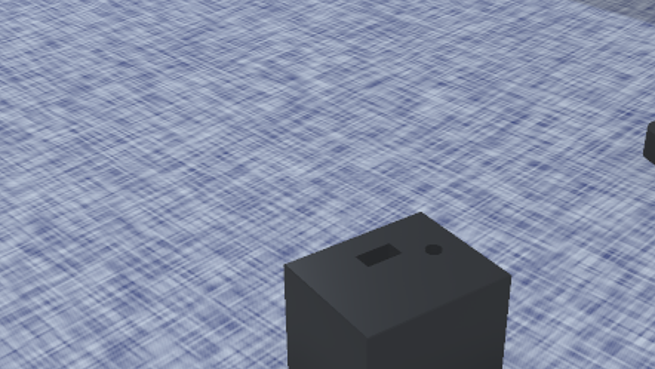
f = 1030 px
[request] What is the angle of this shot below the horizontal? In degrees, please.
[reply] 31°
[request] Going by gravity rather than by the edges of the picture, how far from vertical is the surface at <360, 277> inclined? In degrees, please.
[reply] 90°
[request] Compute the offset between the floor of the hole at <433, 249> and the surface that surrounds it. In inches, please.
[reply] 0.2 inches
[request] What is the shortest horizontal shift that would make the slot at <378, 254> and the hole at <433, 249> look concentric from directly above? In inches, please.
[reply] 0.9 inches
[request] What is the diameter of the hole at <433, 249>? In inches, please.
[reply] 0.3 inches
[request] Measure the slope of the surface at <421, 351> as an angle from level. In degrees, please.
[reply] 90°
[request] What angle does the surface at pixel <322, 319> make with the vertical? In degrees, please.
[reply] 0°
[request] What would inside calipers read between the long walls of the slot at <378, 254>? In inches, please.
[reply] 0.4 inches
